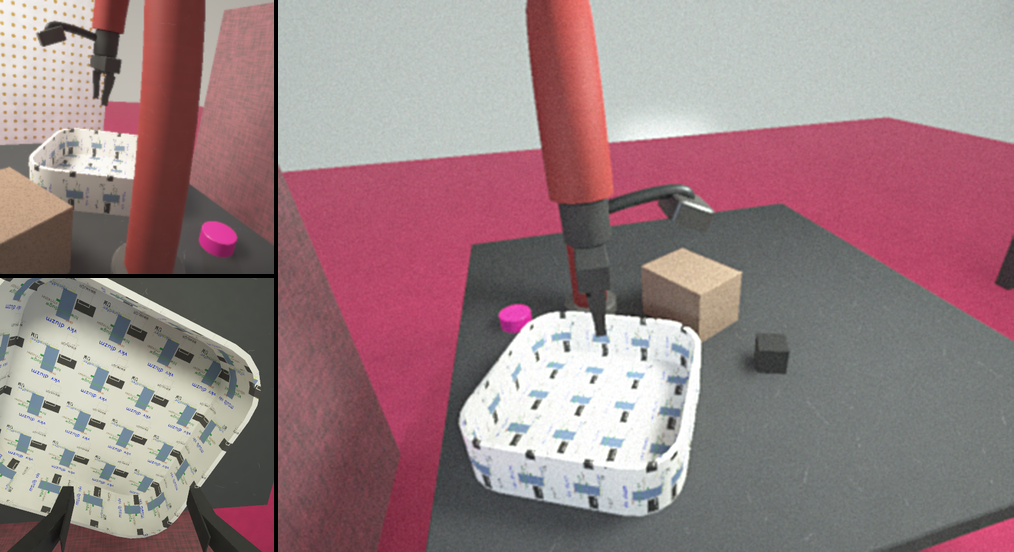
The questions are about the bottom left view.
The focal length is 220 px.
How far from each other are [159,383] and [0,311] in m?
0.17

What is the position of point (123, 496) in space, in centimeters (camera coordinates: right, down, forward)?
(-2.0, 12.2, 32.8)

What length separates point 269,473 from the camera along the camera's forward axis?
0.34m

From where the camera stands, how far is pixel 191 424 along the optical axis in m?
0.29

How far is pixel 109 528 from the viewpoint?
0.885 feet

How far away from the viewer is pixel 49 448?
0.29 meters

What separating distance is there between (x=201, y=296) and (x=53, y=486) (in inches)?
11.23

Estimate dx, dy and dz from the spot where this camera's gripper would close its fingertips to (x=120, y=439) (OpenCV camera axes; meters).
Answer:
(-0.019, -0.012, 0.170)

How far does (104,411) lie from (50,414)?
0.07 m

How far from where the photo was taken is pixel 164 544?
65.3cm

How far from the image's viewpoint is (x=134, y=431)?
0.29 metres

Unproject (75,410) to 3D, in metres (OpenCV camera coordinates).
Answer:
(-0.077, -0.005, 0.272)

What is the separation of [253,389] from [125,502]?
0.22 m

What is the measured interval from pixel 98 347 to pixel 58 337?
4.4 centimetres

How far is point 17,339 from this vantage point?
232 mm

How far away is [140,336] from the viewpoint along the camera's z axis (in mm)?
244

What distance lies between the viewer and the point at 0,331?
0.19 m

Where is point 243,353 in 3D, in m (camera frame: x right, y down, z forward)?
(0.090, -0.052, 0.194)

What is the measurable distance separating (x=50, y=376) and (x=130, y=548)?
0.59 metres
